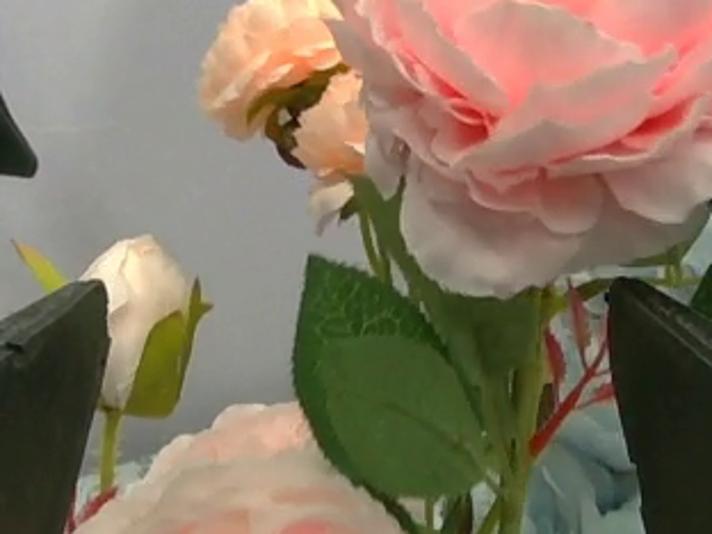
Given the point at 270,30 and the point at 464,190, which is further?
the point at 270,30

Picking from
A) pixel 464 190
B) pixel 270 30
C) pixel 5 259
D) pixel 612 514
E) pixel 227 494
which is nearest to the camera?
pixel 464 190

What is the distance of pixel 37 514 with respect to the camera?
12.0 cm

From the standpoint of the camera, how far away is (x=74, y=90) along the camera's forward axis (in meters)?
0.784

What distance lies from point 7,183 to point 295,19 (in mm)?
575

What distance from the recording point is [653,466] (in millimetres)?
128

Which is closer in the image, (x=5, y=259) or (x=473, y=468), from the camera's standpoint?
(x=473, y=468)

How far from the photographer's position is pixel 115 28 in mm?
781

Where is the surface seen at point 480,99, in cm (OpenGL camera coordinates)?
(1.6, 2.1, -11.1)

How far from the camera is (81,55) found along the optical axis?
30.55 inches

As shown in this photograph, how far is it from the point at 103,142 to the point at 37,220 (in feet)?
0.299

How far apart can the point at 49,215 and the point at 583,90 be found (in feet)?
2.525

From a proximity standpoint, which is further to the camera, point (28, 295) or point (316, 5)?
point (28, 295)

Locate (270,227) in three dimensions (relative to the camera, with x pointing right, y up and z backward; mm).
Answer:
(-88, 42, -922)

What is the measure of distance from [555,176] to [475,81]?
0.017 meters

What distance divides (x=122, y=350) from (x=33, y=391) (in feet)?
0.148

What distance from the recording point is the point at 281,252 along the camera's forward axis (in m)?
0.939

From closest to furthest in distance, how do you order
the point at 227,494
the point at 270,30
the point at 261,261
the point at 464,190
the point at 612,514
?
the point at 464,190 → the point at 227,494 → the point at 612,514 → the point at 270,30 → the point at 261,261

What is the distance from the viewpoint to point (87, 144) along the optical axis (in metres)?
0.806

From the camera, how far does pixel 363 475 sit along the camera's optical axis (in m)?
0.169

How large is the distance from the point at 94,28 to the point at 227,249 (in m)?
0.254

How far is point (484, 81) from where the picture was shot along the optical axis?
0.357ft

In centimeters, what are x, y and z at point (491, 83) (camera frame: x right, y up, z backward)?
(1.7, 2.3, -10.9)
